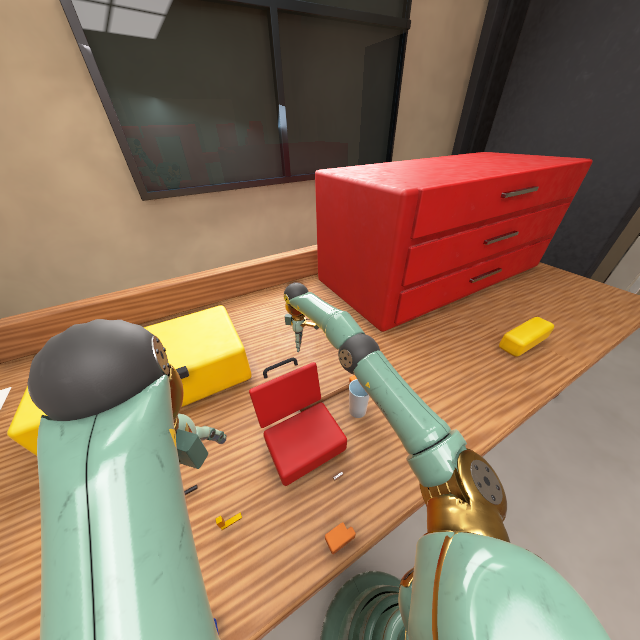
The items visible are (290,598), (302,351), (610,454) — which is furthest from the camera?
(610,454)

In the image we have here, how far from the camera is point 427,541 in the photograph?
0.33 m

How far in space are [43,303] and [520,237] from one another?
310.1 cm

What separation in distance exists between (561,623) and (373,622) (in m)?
0.68

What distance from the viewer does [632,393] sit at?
1.95m

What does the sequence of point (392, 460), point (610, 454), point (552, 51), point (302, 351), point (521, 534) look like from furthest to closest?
point (552, 51), point (610, 454), point (521, 534), point (302, 351), point (392, 460)

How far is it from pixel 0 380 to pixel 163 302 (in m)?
0.68

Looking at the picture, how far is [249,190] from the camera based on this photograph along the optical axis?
2.09m

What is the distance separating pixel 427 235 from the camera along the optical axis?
1.02 meters

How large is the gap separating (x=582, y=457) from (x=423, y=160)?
207.0cm

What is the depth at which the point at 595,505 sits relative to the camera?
139.8 cm

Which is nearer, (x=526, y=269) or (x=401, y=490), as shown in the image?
(x=401, y=490)

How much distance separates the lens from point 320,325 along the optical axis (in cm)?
57.7

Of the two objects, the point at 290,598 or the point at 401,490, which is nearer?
the point at 290,598

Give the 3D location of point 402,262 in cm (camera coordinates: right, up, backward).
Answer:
(33.9, 23.6, -105.3)

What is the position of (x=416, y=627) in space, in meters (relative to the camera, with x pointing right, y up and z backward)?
(0.105, -0.334, -0.279)

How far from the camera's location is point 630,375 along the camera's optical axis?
2.09 m

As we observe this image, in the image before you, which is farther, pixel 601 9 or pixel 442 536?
pixel 601 9

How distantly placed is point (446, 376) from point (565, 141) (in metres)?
2.30

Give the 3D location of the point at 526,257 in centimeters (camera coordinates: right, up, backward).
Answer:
(127.2, 38.5, -158.0)

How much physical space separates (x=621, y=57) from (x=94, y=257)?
3.73 metres

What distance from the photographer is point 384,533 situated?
654 millimetres

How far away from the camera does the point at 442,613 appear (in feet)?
0.84
